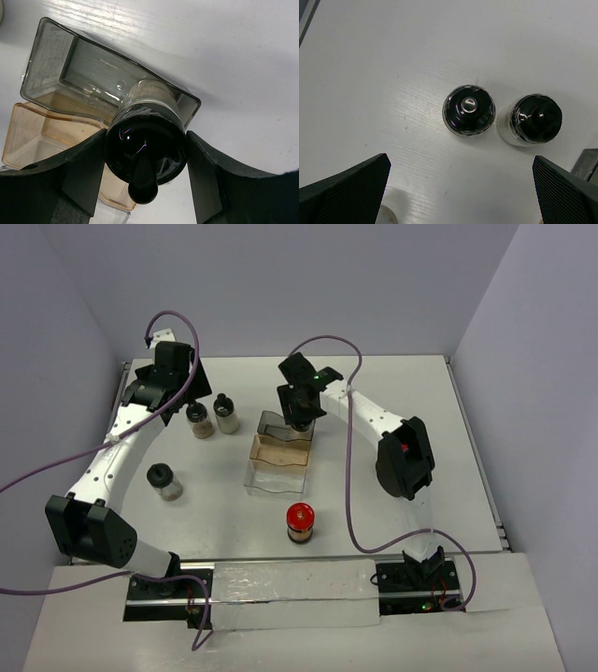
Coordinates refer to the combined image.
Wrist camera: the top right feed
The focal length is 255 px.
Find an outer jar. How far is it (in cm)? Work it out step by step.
Location: (469, 109)
Endpoints: (442, 110), (495, 110)
Size in pixels = 495 - 442 = 53 px
True size ≈ 5.7 cm
Distance = focal length · true size / size in pixels = 255 · 5.7 / 53 = 27.4 cm
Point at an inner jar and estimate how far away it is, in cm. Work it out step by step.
Location: (535, 117)
Endpoints: (518, 99), (540, 143)
Size in pixels = √((540 - 518)² + (143 - 99)²) = 49 px
True size ≈ 5.3 cm
Distance = focal length · true size / size in pixels = 255 · 5.3 / 49 = 27.6 cm
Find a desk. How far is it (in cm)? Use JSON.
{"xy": [522, 30], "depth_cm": 39.3}
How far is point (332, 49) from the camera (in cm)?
38.1
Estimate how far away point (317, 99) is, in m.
0.376
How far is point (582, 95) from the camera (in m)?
0.392
